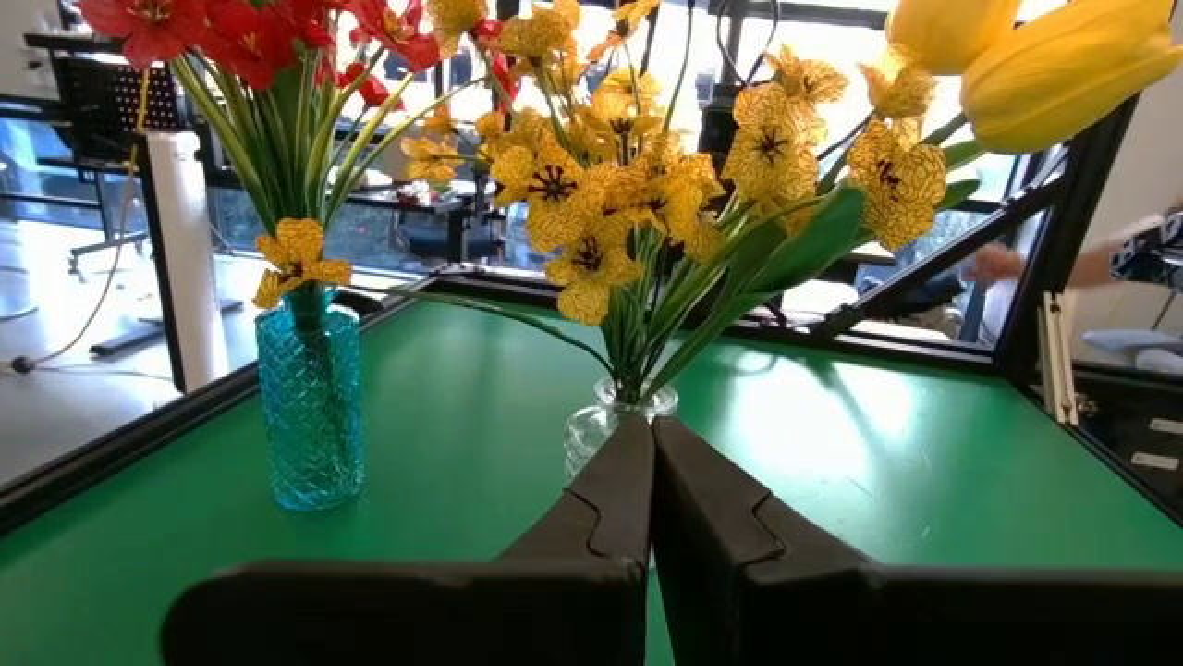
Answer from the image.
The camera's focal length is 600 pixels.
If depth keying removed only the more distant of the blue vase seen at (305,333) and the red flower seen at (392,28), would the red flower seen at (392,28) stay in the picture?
Yes.

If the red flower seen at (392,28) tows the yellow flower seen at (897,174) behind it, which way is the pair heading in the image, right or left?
Left.

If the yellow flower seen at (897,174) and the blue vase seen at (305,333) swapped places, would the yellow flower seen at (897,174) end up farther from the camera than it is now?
Yes.

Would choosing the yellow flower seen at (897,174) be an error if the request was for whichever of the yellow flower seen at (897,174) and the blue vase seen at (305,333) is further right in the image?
No.

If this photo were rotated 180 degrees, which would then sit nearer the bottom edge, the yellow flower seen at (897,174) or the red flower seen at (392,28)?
The red flower.

